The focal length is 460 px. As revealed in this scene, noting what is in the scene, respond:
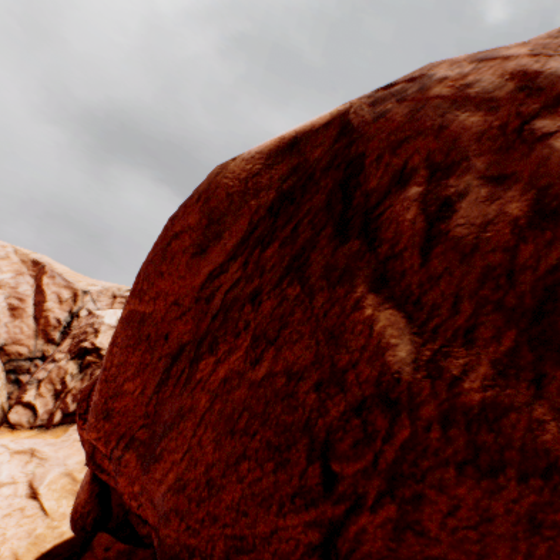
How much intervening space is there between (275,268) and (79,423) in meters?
6.89

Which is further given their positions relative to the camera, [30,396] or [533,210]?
[30,396]

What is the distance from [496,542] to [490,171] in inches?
135

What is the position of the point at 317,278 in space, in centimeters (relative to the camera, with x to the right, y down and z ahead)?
(40, 2, 512)

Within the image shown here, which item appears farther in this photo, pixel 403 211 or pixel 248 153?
pixel 248 153

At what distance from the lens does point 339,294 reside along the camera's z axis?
15.8 ft

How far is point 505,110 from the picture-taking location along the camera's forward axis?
509 cm

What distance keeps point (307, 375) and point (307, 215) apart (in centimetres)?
213

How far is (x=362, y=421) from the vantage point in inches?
164

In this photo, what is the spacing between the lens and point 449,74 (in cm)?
567

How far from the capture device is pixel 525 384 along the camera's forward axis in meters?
3.65

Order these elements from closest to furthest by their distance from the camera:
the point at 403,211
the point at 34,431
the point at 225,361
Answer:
the point at 403,211 → the point at 225,361 → the point at 34,431

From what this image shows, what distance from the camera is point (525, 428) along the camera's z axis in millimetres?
3454

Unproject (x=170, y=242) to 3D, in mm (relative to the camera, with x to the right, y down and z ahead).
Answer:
(-1533, -477, 6376)

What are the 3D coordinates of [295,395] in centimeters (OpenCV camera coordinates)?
(16, 121, 462)

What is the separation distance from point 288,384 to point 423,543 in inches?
75.7

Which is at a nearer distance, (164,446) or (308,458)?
(308,458)

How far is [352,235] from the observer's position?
517 centimetres

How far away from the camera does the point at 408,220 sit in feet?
15.9

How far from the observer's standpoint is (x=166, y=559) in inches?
211

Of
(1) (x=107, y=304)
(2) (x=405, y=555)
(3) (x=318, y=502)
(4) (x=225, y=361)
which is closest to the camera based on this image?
(2) (x=405, y=555)

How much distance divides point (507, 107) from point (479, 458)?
11.7ft

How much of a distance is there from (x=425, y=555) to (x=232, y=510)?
6.78 feet
